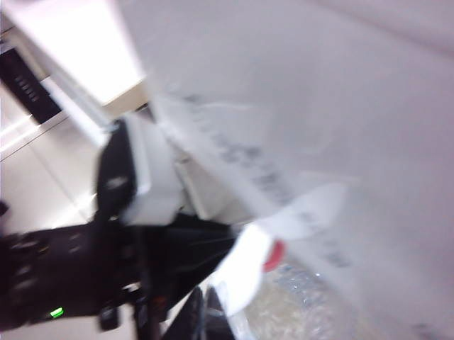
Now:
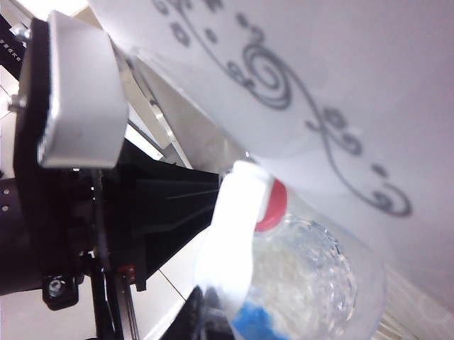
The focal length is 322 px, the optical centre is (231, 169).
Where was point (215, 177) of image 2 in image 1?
[225, 228]
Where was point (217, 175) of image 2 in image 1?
[227, 227]
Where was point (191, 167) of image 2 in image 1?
[209, 219]
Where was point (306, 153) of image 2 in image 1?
[295, 227]
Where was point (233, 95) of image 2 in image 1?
[255, 191]
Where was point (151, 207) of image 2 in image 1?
[182, 251]
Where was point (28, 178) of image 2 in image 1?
[103, 228]
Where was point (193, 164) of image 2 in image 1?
[211, 217]
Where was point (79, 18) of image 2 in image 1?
[126, 98]
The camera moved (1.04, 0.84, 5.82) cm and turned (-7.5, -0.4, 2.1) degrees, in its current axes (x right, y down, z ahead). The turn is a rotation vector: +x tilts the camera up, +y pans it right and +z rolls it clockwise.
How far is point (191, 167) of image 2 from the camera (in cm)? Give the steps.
Match in image 1: (209, 219)
Lens distortion: small
With the camera's turn undone = (209, 219) rotated by (7.5, 0.4, -2.1) degrees = (213, 177)
Parallax in x = 213 - 191 = 22 px
Pixels from centre = 213 - 231 = -18 px
Depth = (focal length * move right - pixels from centre * move ahead) / parallax = (322 * 1.04 - (-18) * 5.82) / 22 = (334.88 - (-104.76)) / 22 = 439.64 / 22 = 20.0 cm
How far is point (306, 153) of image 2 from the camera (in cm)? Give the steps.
Match in image 1: (295, 227)
Lens distortion: small
With the camera's turn undone = (295, 227) rotated by (7.5, 0.4, -2.1) degrees = (298, 182)
Parallax in y = 182 - 153 = 29 px
Pixels from centre = 182 - 169 = 13 px
Depth = (focal length * move down - pixels from centre * move ahead) / parallax = (322 * 0.84 - 13 * 5.82) / 29 = (270.48 - 75.66) / 29 = 194.82 / 29 = 6.7 cm
